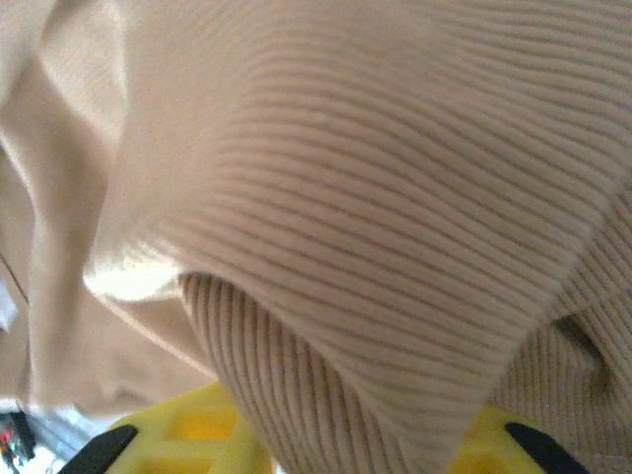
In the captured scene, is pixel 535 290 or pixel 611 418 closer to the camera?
pixel 535 290

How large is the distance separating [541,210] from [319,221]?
0.118ft

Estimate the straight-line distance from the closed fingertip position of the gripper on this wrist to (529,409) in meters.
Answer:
0.054

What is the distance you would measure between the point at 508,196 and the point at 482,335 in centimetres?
2.2

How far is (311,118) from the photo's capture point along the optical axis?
0.199 feet

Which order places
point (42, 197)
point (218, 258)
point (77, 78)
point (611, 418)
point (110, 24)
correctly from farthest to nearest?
point (42, 197)
point (77, 78)
point (110, 24)
point (611, 418)
point (218, 258)

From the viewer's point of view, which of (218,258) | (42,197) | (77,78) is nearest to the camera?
(218,258)

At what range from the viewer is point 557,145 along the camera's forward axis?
6.1cm

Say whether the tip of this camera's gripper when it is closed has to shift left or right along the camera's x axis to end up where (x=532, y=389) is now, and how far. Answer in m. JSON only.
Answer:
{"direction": "right", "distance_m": 0.053}

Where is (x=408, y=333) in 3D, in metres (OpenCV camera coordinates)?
(0.014, 0.014, 0.057)

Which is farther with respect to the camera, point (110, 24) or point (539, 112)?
point (110, 24)

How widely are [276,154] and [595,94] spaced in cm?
5.2

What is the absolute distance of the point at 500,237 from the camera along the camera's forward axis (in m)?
0.062

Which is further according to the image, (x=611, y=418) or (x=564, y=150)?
(x=611, y=418)

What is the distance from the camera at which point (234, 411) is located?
0.220 feet

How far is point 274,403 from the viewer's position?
0.059 metres

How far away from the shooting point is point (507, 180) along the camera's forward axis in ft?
0.200

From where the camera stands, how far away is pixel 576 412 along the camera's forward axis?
0.314 feet

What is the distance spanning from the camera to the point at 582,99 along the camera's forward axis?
2.42 inches

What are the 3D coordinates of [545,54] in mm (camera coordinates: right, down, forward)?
(39, -31, 64)

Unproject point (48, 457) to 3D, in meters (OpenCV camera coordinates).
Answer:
(-0.259, 0.217, 0.380)

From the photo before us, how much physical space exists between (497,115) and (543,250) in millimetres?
23

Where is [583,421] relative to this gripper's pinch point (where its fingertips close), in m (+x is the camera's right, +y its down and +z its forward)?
(0.066, 0.010, 0.003)

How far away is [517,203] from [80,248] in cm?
20.8

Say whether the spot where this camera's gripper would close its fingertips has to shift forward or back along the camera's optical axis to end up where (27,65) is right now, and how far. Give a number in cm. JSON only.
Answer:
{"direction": "forward", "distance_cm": 7.9}

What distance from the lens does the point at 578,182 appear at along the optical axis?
0.200 feet
